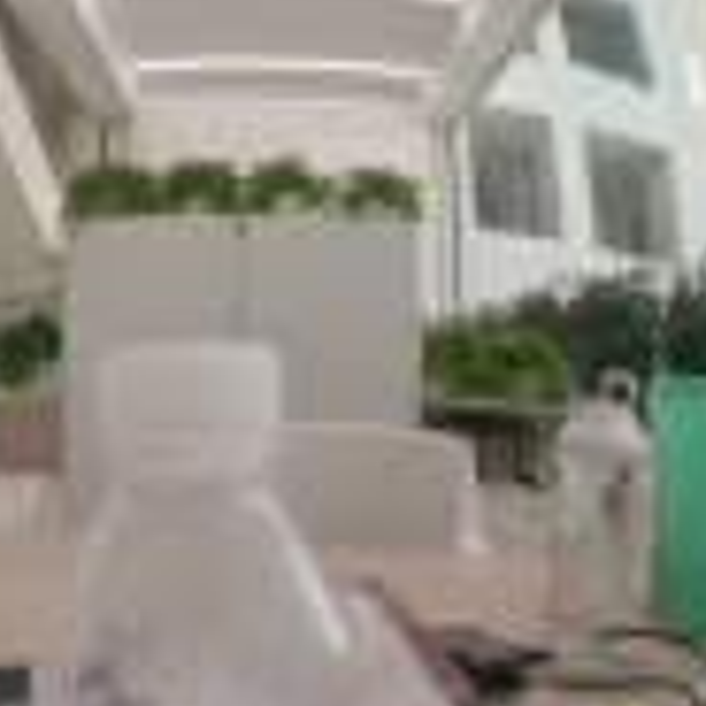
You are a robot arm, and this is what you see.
(1) Tell which is farther away: pixel (172,379) or pixel (303,326).
Solution: pixel (303,326)
(2) Tell which is farther away: pixel (686,379) or pixel (387,402).
Solution: pixel (387,402)
(3) Tell which is farther away: pixel (487,395) or pixel (702,617).
Solution: pixel (487,395)
(4) Please compute the straight-line distance between pixel (610,88) and pixel (686,379). Use metres. Leave out the unit.
Solution: 7.18
(5) what depth is pixel (610,88) at
Use metres. Leave out the unit.
Solution: 6.55
